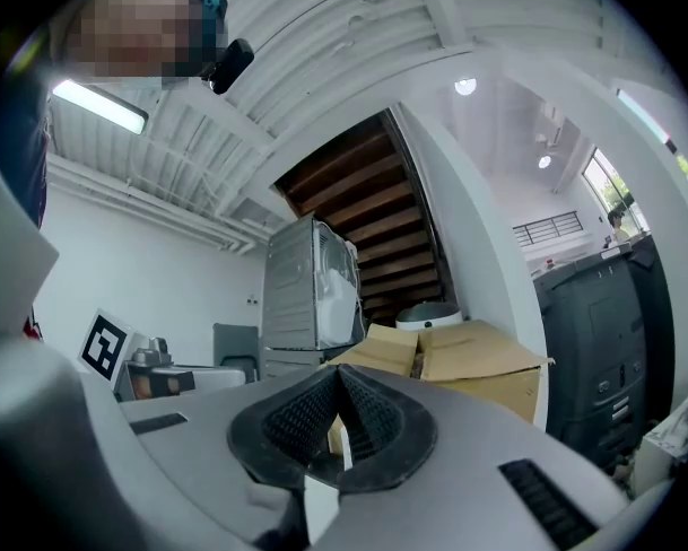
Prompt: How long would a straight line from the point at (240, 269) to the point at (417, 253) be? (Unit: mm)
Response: 2457 mm.

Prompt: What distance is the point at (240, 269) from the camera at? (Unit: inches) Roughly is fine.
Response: 92 in.

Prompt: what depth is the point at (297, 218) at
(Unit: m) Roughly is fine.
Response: 1.91 m.

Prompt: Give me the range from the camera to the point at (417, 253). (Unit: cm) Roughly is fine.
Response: 188 cm.

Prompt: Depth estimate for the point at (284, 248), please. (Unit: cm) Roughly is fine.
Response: 111 cm.

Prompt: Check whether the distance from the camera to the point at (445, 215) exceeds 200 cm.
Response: No.

